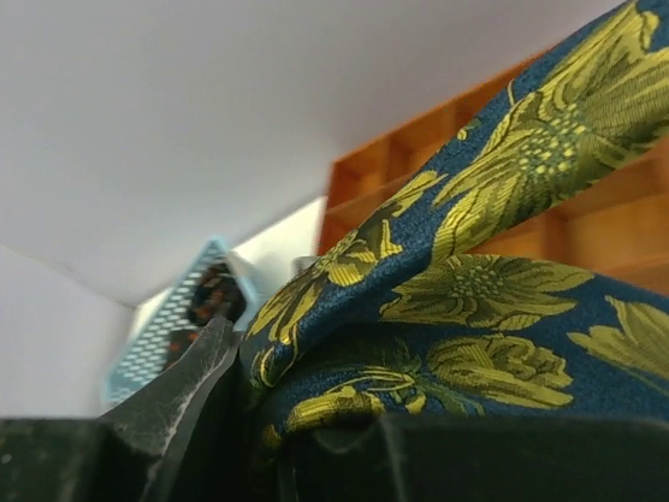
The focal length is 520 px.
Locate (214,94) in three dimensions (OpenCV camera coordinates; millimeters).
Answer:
(-147, -191, 629)

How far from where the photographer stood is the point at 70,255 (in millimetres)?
898

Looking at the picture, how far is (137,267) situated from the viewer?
0.928 m

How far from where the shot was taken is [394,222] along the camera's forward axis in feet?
0.316

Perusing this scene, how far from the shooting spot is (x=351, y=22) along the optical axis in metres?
0.557

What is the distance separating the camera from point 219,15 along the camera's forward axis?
21.55 inches

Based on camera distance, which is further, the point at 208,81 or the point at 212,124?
the point at 212,124

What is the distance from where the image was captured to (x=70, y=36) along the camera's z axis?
0.562 metres

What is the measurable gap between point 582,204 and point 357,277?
414 millimetres

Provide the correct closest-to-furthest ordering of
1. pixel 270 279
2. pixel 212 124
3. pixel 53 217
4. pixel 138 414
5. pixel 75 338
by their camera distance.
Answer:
1. pixel 138 414
2. pixel 212 124
3. pixel 270 279
4. pixel 53 217
5. pixel 75 338

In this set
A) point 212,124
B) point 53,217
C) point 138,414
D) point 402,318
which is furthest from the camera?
point 53,217

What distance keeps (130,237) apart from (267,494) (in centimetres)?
84.6

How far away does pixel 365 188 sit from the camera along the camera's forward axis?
67.6cm

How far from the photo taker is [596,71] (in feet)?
0.278

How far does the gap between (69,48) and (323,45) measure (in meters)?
0.293

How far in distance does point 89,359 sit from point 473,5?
84.1 cm

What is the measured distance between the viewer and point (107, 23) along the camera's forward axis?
552mm

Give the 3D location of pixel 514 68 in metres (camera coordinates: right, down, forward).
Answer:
(0.175, -0.181, 0.550)

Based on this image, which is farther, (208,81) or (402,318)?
(208,81)

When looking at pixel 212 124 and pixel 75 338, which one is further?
pixel 75 338

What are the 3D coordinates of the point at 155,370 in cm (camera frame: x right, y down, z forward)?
(-27.8, 18.6, 78.0)

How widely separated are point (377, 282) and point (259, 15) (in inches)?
20.95

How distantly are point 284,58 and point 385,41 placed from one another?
111mm
